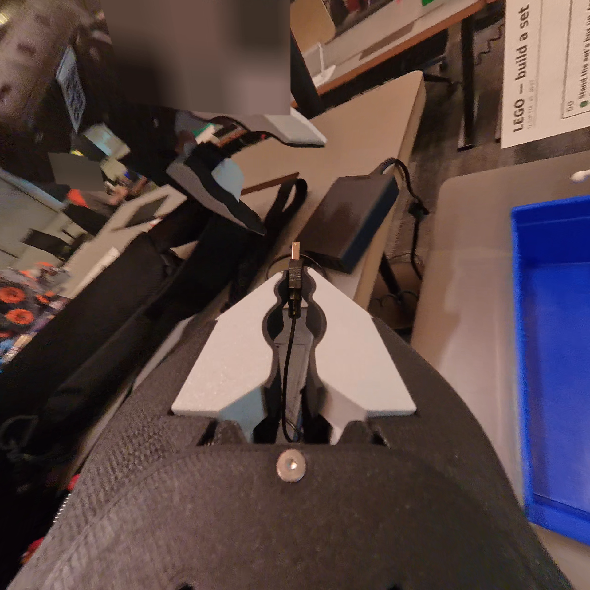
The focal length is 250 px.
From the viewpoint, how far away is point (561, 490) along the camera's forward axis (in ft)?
0.746

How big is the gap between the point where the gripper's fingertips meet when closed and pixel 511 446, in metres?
0.305

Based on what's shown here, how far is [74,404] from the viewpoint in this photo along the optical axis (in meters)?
0.313

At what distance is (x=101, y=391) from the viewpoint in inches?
12.89

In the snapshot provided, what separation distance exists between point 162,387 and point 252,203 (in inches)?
15.65

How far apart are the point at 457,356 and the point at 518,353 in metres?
0.116

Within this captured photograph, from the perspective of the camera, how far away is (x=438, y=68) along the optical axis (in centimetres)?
204.1

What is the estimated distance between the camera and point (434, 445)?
5.7 cm

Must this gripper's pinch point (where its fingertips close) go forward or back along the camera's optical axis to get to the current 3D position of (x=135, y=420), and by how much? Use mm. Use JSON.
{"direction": "back", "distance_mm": 92}

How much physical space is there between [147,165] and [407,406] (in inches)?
10.10

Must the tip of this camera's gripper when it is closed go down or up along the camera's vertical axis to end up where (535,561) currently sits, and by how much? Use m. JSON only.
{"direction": "down", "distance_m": 0.059}

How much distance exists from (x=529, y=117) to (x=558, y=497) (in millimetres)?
350

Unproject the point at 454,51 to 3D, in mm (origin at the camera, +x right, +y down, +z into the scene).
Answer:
(1327, -2028, 2062)

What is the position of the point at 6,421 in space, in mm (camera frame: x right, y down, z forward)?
(-349, 153, 299)

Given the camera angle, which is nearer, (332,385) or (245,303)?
(332,385)

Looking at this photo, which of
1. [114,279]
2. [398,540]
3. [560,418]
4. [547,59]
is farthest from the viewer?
[114,279]

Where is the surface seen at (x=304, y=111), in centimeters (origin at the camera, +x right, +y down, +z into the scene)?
(2.1, -42.1, 56.9)

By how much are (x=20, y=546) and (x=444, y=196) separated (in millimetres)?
742

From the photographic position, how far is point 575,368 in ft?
0.856

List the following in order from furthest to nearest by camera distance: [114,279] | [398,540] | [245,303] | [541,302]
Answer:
[114,279]
[541,302]
[245,303]
[398,540]

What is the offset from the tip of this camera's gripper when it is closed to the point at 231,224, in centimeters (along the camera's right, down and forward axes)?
(-7.9, -7.2, 15.4)

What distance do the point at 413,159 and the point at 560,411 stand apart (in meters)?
1.869

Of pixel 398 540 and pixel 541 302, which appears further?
pixel 541 302

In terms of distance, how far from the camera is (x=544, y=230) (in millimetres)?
281

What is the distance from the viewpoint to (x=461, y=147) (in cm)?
149.2

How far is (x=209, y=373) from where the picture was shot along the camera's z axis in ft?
0.238

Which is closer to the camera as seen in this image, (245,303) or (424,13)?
(245,303)
